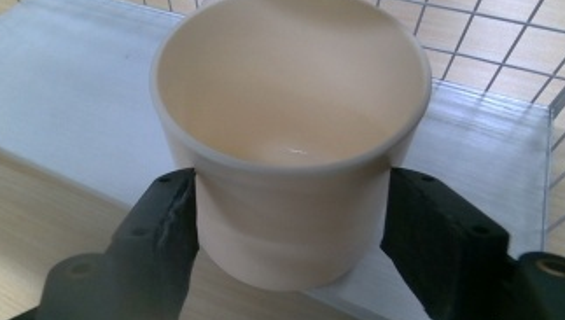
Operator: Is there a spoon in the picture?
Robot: No, there isn't.
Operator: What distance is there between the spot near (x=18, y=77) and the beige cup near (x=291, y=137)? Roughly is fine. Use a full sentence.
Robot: The actual distance between the spot near (x=18, y=77) and the beige cup near (x=291, y=137) is close to 0.20 m.
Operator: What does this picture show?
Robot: A black two-fingered gripper is around an empty beige cup, with a pale flat panel, a wire grid and a wood-grain surface behind it.
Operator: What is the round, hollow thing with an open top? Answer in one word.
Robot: Cup
